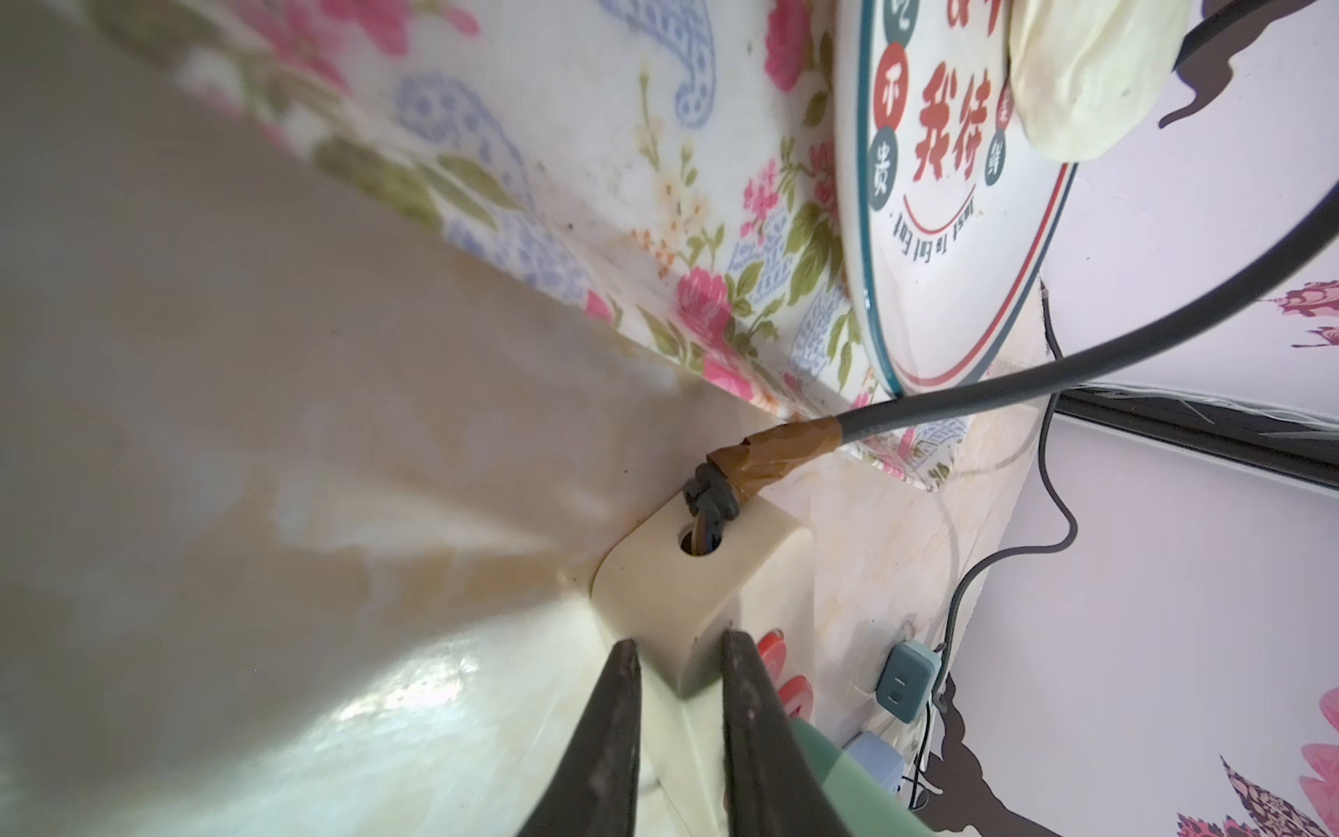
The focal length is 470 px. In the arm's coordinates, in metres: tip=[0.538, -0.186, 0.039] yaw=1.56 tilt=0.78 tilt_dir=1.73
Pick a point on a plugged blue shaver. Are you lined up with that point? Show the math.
Plugged blue shaver: pixel (909, 675)
Spot straight below the gripper: (674, 668)
Offset right in the picture ~ 0.238 m
Offset up in the picture ~ -0.200 m
Picture right, in the arm's axes = (cos(yaw), sin(yaw)) = (cos(1.56), sin(1.56)) = (0.011, 1.000)
Picture up, in the arm's axes = (-sin(yaw), cos(yaw)) = (-1.000, 0.011)
Move = offset right * picture right + offset up * picture up = 0.238 * (0.011, 1.000) + (-0.200) * (-1.000, 0.011) = (0.203, 0.236) m
Goal = tip + move = (0.538, -0.186) + (0.203, 0.236) = (0.741, 0.050) m
Length of the move = sqrt(0.203**2 + 0.236**2) = 0.311 m
Lined up (within 0.02 m)? 0.311 >= 0.02, so no
